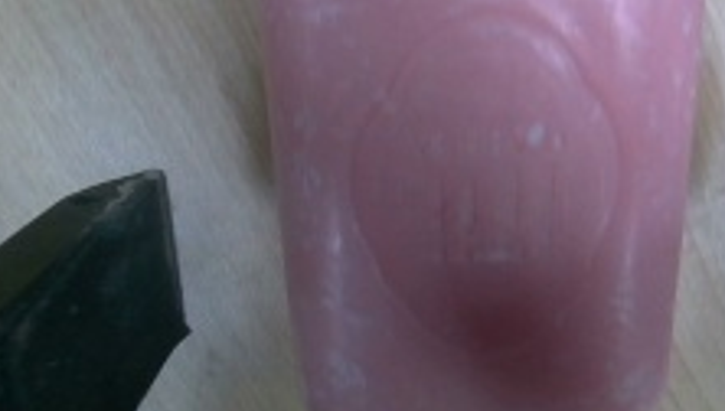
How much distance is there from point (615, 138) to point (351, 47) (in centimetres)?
3.2

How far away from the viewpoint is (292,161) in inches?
3.36

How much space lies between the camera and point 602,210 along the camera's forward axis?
82 millimetres

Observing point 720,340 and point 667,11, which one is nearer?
point 667,11

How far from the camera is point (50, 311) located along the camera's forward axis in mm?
69

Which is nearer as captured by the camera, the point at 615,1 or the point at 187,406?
the point at 615,1

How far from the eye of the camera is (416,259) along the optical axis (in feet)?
0.283

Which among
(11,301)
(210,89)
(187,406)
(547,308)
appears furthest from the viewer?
(187,406)

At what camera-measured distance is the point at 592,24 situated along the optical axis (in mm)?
75

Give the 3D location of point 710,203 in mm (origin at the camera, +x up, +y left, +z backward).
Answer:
(0, -57, -109)

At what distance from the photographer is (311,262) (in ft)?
0.291

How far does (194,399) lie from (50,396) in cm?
6.5

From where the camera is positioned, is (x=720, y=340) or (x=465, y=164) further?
(x=720, y=340)

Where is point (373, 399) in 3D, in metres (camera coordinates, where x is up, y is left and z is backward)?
(-0.025, -0.002, -0.094)

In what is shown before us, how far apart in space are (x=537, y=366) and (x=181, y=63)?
0.068 metres

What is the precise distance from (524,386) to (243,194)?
5.4 cm

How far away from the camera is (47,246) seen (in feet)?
0.240

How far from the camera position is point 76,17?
11.0cm

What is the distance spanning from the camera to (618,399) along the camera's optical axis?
9.0cm

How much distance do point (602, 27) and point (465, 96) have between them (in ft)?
0.056

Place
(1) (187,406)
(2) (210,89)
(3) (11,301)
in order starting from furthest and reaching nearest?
(1) (187,406) → (2) (210,89) → (3) (11,301)

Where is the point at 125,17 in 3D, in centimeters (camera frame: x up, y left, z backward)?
(2.8, 3.4, -11.0)
